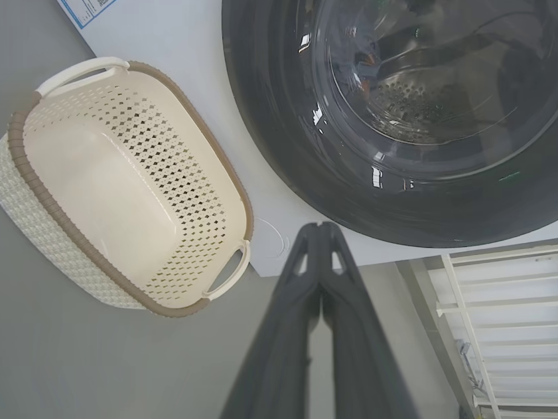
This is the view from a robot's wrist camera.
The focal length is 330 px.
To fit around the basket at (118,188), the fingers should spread 27.8 cm.
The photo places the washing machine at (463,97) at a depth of 38.5 cm.
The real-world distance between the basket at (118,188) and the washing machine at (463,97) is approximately 48.3 cm.
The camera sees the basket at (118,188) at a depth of 46.4 cm.
